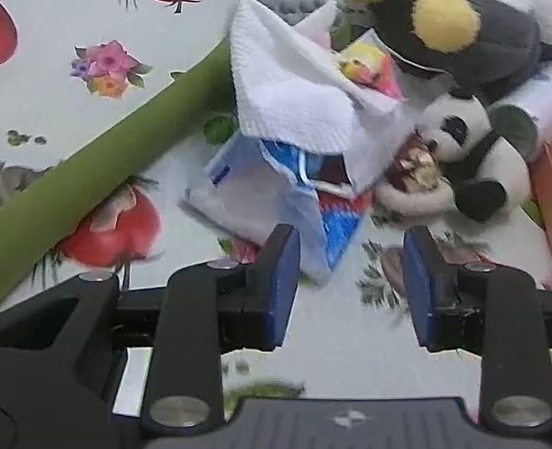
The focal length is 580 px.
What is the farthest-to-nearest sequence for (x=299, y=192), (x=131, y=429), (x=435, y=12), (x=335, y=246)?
(x=435, y=12) → (x=335, y=246) → (x=299, y=192) → (x=131, y=429)

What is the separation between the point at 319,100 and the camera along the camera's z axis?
0.350 m

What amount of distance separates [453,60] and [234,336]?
43.2 cm

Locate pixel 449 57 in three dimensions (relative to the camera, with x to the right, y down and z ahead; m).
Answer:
(0.149, -0.142, 0.470)

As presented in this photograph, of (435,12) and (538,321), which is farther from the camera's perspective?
(435,12)

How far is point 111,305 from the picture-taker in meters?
0.096

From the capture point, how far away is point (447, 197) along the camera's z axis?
1.368ft

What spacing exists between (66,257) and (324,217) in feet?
0.529

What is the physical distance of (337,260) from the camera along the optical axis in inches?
14.42

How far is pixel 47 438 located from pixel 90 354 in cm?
2.4

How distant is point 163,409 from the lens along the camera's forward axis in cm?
6.8

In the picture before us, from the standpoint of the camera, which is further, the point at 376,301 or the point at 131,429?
the point at 376,301

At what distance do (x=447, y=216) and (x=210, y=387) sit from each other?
39.4 centimetres

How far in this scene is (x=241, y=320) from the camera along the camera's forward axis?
3.96 inches

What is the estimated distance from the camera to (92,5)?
1.416ft

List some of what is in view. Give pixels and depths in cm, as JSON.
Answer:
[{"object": "white cloth", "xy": [288, 83], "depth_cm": 35.3}]

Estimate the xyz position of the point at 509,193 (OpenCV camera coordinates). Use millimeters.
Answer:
(178, -20, 421)

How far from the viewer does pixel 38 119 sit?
356 mm
